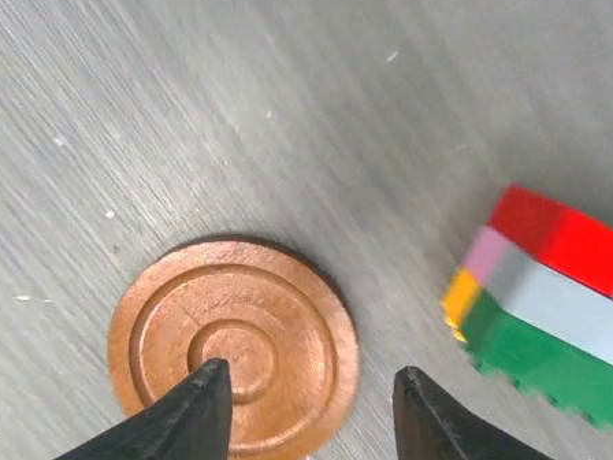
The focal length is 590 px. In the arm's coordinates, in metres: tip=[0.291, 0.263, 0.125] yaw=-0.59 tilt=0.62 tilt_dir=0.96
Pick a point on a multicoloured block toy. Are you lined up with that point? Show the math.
Multicoloured block toy: at (578, 314)
Going straight down, the gripper lands at: (309, 286)
Offset right in the image ≈ 0.088 m
Offset up in the image ≈ 0.003 m
Image right, in the arm's axes = (cos(yaw), sin(yaw)) = (cos(-0.59), sin(-0.59)) = (0.831, -0.556)
Image up, in the arm's axes = (-sin(yaw), cos(yaw)) = (0.556, 0.831)
Move = offset right × image right + offset up × image up = 0.088 × (0.831, -0.556) + 0.003 × (0.556, 0.831) = (0.075, -0.046) m
Goal = tip + move = (0.291, 0.263) + (0.075, -0.046) = (0.366, 0.217) m
Length of the move = √(0.075² + (-0.046)²) = 0.088 m
Lined up (within 0.02 m)? 0.088 ≥ 0.02, so no
